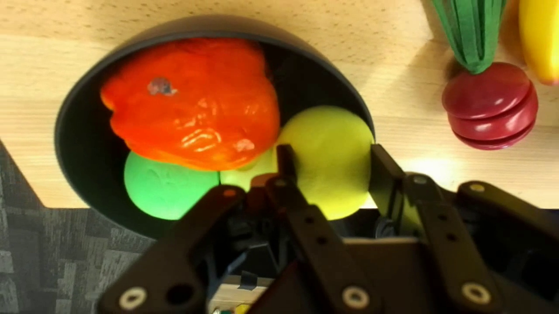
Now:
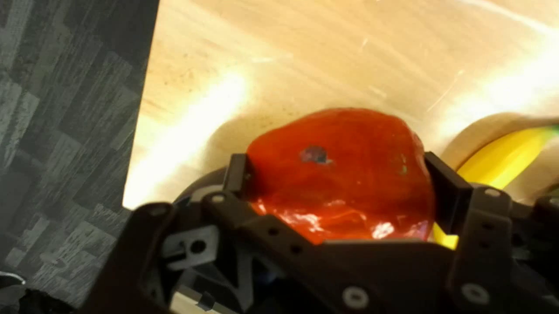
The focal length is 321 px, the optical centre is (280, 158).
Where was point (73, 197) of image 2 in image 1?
[85, 232]
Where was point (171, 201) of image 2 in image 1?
hidden
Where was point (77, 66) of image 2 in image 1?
hidden
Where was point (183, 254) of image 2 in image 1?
on the gripper
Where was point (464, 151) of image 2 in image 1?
out of view
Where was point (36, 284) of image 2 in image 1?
out of view
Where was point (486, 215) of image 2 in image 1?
on the gripper
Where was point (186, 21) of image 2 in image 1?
out of view
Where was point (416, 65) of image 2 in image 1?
out of view
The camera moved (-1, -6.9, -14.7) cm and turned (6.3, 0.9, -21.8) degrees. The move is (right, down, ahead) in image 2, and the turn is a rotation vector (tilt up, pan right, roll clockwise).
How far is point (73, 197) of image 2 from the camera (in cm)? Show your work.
Same point in image 1: (85, 232)
Lens distortion: small
With the camera's turn undone = (85, 232) rotated by (-6.3, -0.9, 21.8) degrees = (54, 188)
Shift in x = 54 - 73 = -19 px
Pixels from centre = 54 - 280 = -226 px
Depth = (focal length · move right - pixels from centre · move ahead) / shift = (321 · (-1) - (-226) · (-14.7)) / (-19) = (-321 - 3322.2) / (-19) = -3643.2 / (-19) = 191.7 cm
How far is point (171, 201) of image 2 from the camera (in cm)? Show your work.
Same point in image 1: hidden, so can't triangulate
Estimated depth ≈ 40.8 cm
